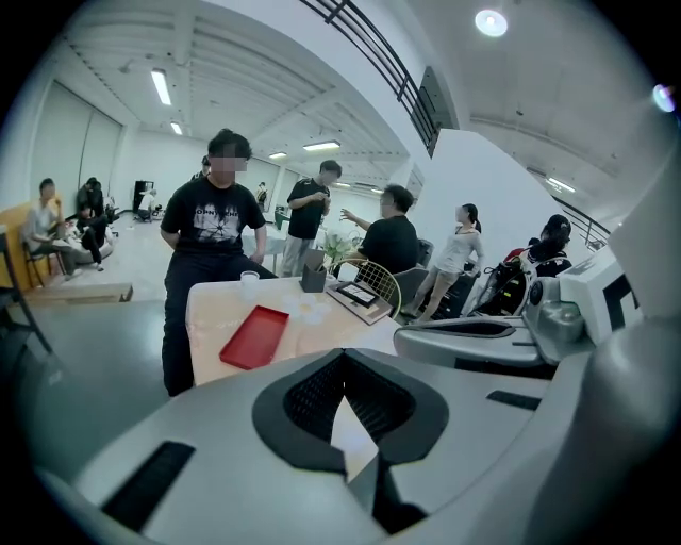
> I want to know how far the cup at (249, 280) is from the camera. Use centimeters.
44.2 cm.
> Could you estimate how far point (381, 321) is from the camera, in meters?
0.571 m.
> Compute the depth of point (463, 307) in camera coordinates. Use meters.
2.102 m.
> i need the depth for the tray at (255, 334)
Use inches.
13.6 in.
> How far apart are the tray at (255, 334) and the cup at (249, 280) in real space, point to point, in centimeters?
17.3 cm.
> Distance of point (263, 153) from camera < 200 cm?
No.
